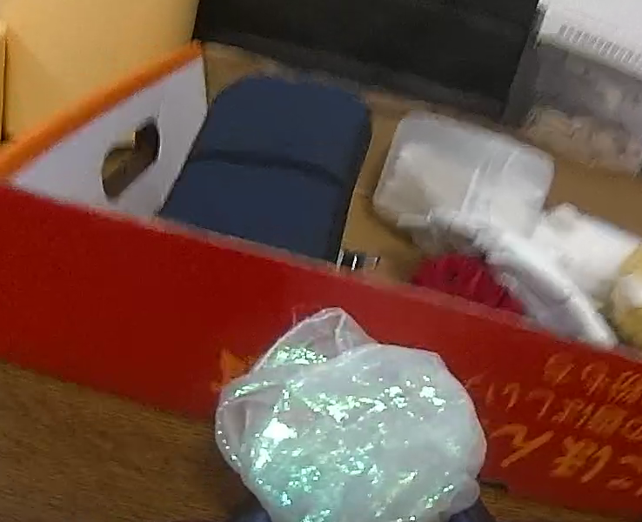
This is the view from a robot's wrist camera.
The photo places the spot at 51,252 at a depth of 182 millimetres.
The spot at 624,190 has a depth from the camera of 373 millimetres.
Depth-wise, of the spot at 177,417 and the spot at 290,475, the nearer is the spot at 290,475.
In the real scene, the spot at 51,252 and the spot at 177,417 are separated by 69 millimetres, point to point.
Relative to the camera, the spot at 571,3 sits at a depth of 538 millimetres.
Between the spot at 347,503 and the spot at 528,50, the one that comes first in depth is the spot at 347,503.
The Euclidean distance from the spot at 347,503 to the spot at 290,475 measures 13 millimetres.
A straight line from the spot at 624,190 to the spot at 528,50 would be 167 millimetres long.
